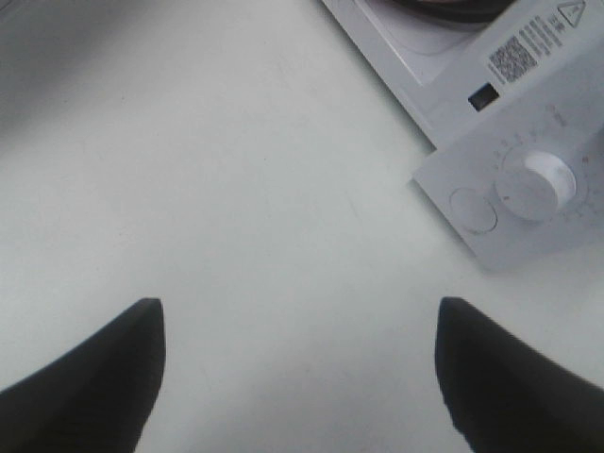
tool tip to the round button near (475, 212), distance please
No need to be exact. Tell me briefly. 24 centimetres.
